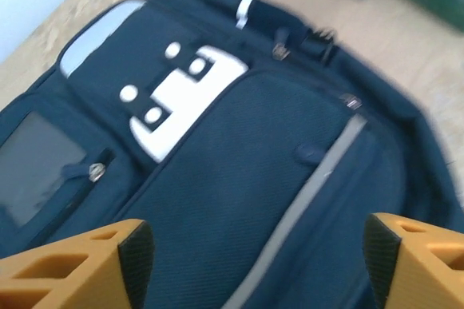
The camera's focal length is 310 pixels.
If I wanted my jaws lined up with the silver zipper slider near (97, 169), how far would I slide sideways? left: 135 mm
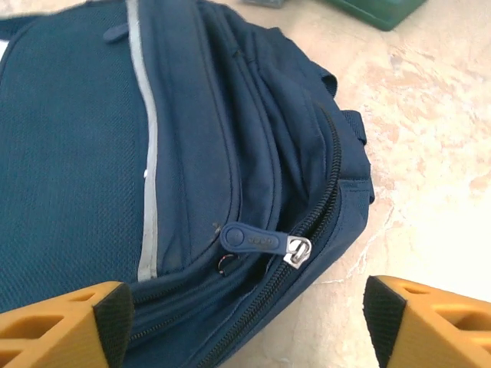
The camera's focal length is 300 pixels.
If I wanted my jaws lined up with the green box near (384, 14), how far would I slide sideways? right: 129 mm
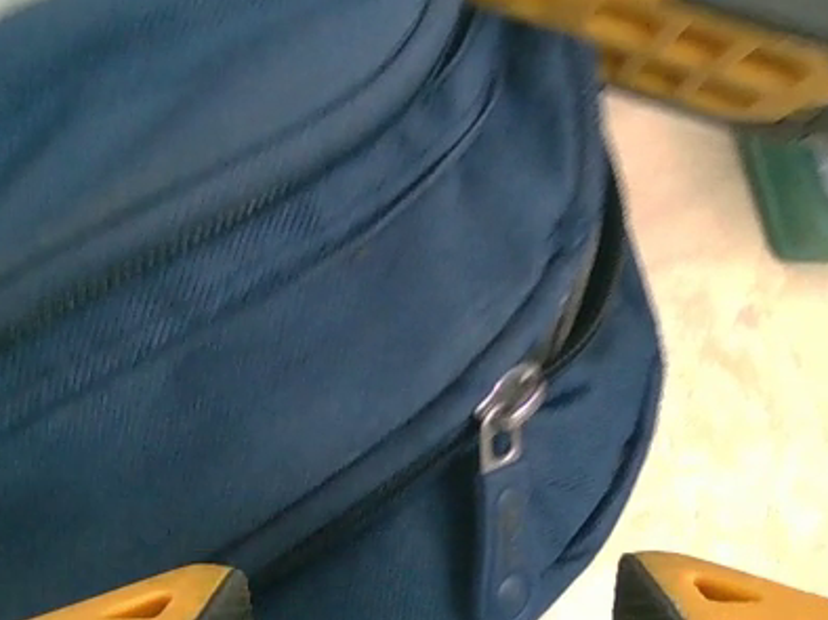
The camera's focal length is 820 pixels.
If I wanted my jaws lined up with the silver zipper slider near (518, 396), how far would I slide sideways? right: 15 mm
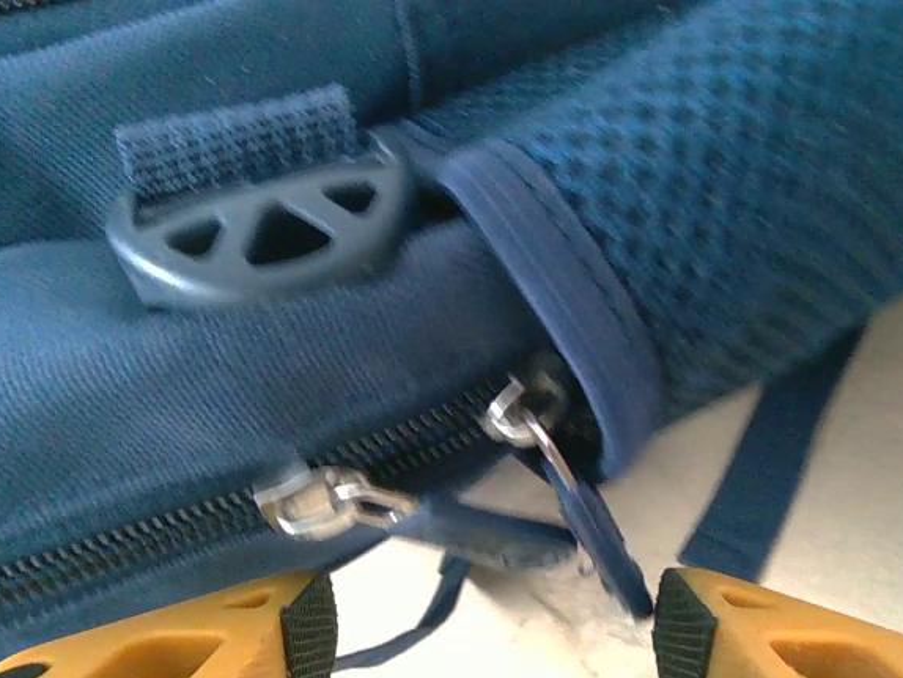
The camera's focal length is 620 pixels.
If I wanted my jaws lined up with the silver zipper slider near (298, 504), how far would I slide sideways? left: 28 mm
